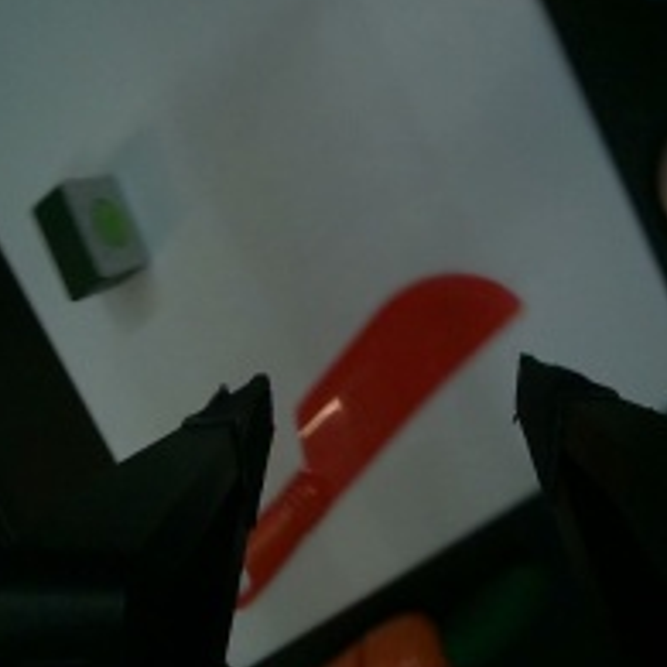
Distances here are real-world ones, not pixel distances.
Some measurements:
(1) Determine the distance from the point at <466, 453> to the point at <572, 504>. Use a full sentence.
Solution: The point at <572, 504> lies at a distance from the point at <466, 453> of about 13.6 centimeters.
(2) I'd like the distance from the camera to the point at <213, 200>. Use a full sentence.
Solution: The camera is separated from the point at <213, 200> by 25.8 centimeters.
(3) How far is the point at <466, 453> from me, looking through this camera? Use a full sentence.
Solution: Seen from the camera, the point at <466, 453> lies at a depth of 25.1 centimeters.
